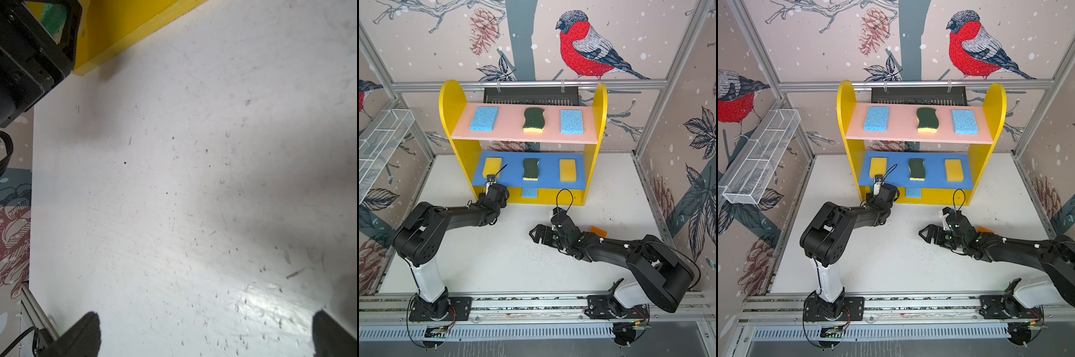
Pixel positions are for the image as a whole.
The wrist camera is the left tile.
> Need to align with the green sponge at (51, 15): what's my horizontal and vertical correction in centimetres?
13.5 cm left / 13.3 cm up
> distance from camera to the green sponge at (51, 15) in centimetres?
about 19.1 cm
